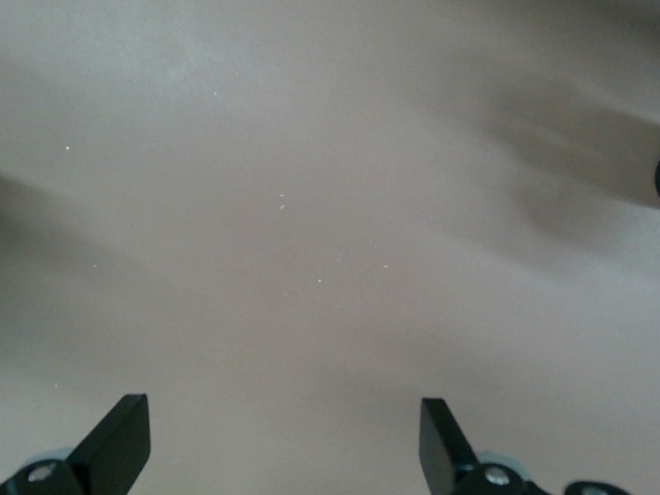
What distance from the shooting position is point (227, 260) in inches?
22.57

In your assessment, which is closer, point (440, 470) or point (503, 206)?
point (440, 470)

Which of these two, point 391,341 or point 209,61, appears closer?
point 209,61

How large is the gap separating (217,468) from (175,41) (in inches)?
21.44

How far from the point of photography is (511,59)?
0.54 metres

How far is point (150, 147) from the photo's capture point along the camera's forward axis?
0.55m

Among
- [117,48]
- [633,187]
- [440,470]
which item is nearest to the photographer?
[440,470]

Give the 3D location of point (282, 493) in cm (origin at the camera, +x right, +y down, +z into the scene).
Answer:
(-6.4, 33.1, 62.4)

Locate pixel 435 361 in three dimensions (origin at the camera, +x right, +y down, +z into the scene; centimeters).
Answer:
(13.6, 14.7, 60.0)

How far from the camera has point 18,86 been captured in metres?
0.54

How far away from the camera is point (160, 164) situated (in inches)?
21.79

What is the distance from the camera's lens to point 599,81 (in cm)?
55.0

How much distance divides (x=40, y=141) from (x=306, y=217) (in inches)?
13.21

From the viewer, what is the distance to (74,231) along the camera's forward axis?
564mm

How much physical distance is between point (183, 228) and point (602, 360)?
0.56 metres

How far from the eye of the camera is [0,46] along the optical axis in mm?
528

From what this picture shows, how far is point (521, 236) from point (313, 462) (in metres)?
0.40

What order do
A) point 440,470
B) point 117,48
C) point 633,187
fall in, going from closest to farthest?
point 440,470
point 117,48
point 633,187

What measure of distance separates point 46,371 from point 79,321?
8.4 cm

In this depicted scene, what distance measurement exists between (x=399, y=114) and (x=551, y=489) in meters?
0.54

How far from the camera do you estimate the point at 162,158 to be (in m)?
0.55

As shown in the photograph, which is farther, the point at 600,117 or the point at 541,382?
the point at 541,382

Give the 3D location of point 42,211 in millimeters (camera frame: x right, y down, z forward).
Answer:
(-355, -45, 559)
